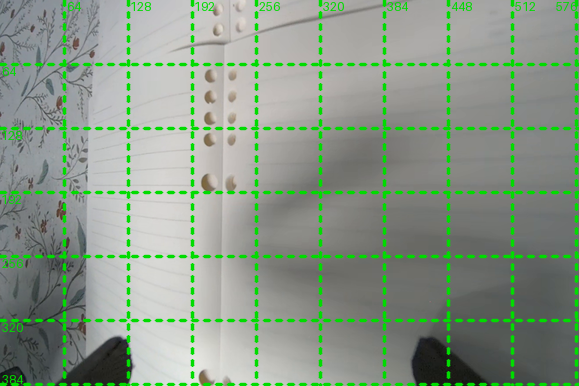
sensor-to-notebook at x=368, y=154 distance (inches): 4.6
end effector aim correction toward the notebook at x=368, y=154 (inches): right by 1.4 / up by 1.8
